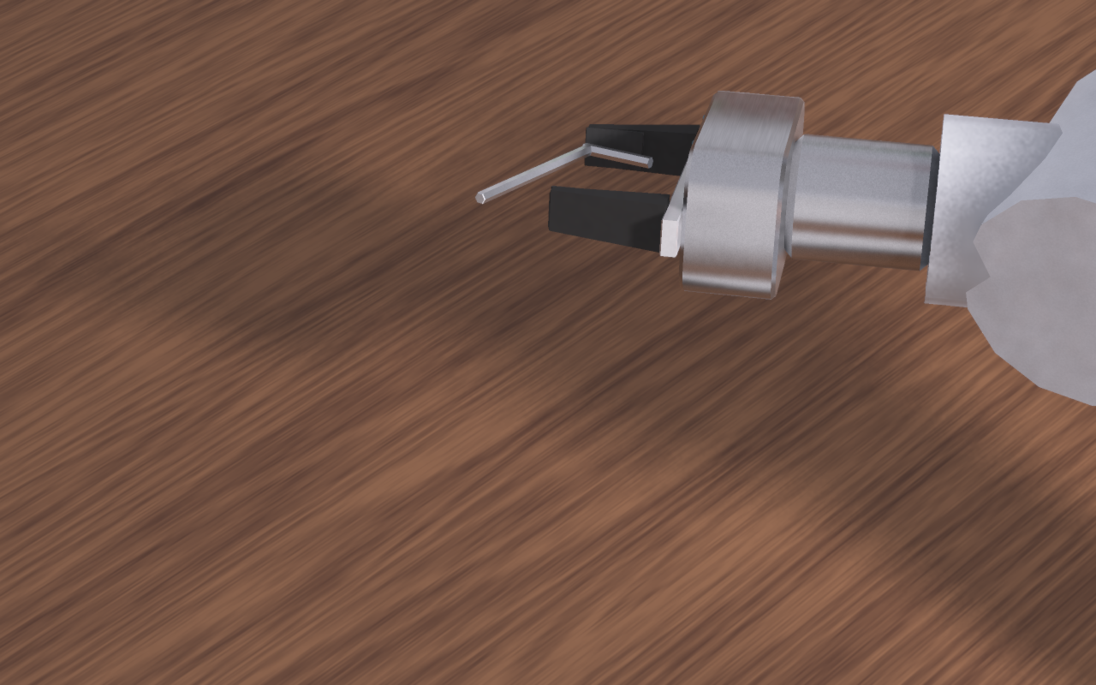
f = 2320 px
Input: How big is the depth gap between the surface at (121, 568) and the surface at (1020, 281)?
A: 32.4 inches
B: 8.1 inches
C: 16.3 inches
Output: B: 8.1 inches
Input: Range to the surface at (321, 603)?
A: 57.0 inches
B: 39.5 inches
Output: B: 39.5 inches
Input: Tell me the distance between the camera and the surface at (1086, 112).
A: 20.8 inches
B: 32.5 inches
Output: B: 32.5 inches
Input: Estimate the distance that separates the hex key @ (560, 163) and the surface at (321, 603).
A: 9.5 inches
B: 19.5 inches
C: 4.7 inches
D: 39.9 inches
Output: A: 9.5 inches
